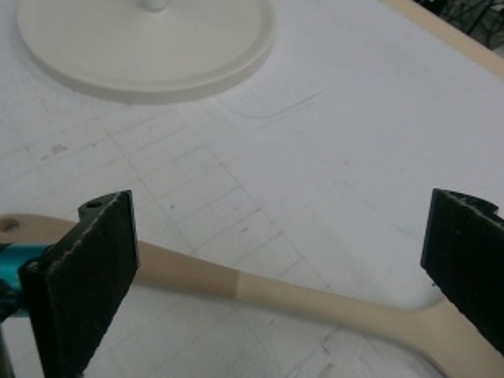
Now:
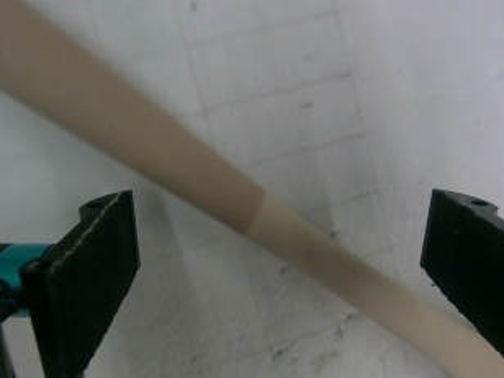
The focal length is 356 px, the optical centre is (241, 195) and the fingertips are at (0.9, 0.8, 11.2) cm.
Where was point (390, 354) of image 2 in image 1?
[365, 353]
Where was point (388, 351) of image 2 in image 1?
[363, 351]
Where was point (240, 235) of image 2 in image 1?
[232, 302]
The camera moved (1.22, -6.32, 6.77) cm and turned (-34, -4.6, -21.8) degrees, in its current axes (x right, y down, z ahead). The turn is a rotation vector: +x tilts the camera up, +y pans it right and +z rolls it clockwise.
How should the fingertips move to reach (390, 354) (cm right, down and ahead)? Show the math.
Match in image 1: (365, 353)
Lens distortion: small
Without the rotation = (365, 353) rotated by (34, 4.6, 21.8) degrees = (359, 175)
Parallax in y = 175 − 354 = -179 px
Pixels from centre = 175 − 195 = -20 px
Depth = (focal length × move down − pixels from centre × move ahead) ÷ parallax = (356 × (-6.32) − (-20) × 6.77) ÷ (-179) = (-2249.92 − (-135.4)) ÷ (-179) = -2114.52 ÷ (-179) = 11.8 cm
Right of the camera = (x − centre x) × depth ÷ focal length = (390 − 241) × 11.8 ÷ 356 = 4.9 cm
Down from the camera = (y − centre y) × depth ÷ focal length = (354 − 195) × 11.8 ÷ 356 = 5.3 cm
From the fingertips = (right, down, depth) − fingertips = (4.9, 5.3, 11.8) − (0.9, 0.8, 11.2) = (4.0, 4.5, 0.6) cm
If I closed now, would that point be between the fingertips? no
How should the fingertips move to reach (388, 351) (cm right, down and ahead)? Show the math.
Match in image 1: (363, 351)
Lens distortion: small
Without the rotation = (363, 351) rotated by (34, 4.6, 21.8) degrees = (358, 172)
Parallax in y = 172 − 351 = -179 px
Pixels from centre = 172 − 195 = -23 px
Depth = (focal length × move down − pixels from centre × move ahead) ÷ parallax = (356 × (-6.32) − (-23) × 6.77) ÷ (-179) = (-2249.92 − (-155.71)) ÷ (-179) = -2094.21 ÷ (-179) = 11.7 cm
Right of the camera = (x − centre x) × depth ÷ focal length = (388 − 241) × 11.7 ÷ 356 = 4.8 cm
Down from the camera = (y − centre y) × depth ÷ focal length = (351 − 195) × 11.7 ÷ 356 = 5.1 cm
From the fingertips = (right, down, depth) − fingertips = (4.8, 5.1, 11.7) − (0.9, 0.8, 11.2) = (3.9, 4.3, 0.5) cm
If I closed now, would that point be between the fingertips? no
